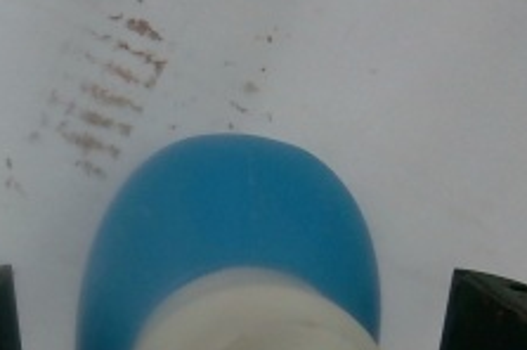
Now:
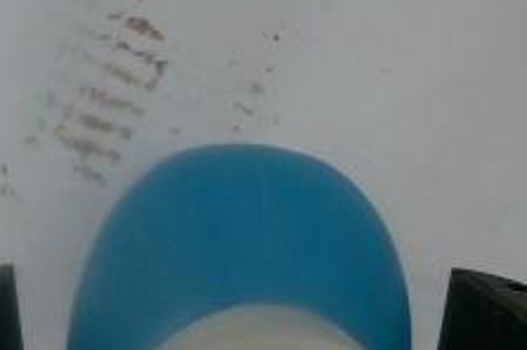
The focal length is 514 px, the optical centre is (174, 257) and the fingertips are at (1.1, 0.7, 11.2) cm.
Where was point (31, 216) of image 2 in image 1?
[35, 208]
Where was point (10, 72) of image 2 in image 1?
[15, 70]
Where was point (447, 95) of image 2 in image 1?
[433, 95]
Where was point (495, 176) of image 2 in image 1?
[479, 173]
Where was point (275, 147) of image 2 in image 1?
[265, 138]
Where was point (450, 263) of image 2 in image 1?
[445, 260]
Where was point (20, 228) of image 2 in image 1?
[24, 220]
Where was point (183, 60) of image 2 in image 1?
[180, 60]
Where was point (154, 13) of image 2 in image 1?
[153, 14]
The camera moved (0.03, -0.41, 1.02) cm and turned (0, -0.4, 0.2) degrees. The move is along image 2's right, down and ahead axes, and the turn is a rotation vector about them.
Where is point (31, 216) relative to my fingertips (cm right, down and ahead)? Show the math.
Match in image 1: (35, 208)
Lens distortion: small
Corrected for the turn = (35, 208) rotated by (0, 0.4, -0.2) degrees = (39, 209)
Shift in x = 39 − 31 = 8 px, too small to triangulate
Estimated depth ≈ 23.1 cm
Right of the camera = (x − centre x) × depth / focal length = (31 − 174) × 23.1 / 514 = -6.4 cm
Down from the camera = (y − centre y) × depth / focal length = (216 − 257) × 23.1 / 514 = -1.8 cm
From the fingertips = (right, down, depth) − fingertips = (-6.4, -1.8, 23.1) − (1.1, 0.7, 11.2) = (-7.5, -2.5, 11.9) cm
Between the fingers? no
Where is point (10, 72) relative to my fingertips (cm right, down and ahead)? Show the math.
Match in image 1: (15, 70)
Lens distortion: small
Corrected for the turn = (15, 70) rotated by (0, 0.4, -0.2) degrees = (18, 71)
Shift in x = 18 − 10 = 8 px, too small to triangulate
Estimated depth ≈ 22.1 cm
Right of the camera = (x − centre x) × depth / focal length = (10 − 174) × 22.1 / 514 = -7.1 cm
Down from the camera = (y − centre y) × depth / focal length = (72 − 257) × 22.1 / 514 = -8.0 cm
From the fingertips = (right, down, depth) − fingertips = (-7.1, -8.0, 22.1) − (1.1, 0.7, 11.2) = (-8.2, -8.7, 10.9) cm
Between the fingers? no
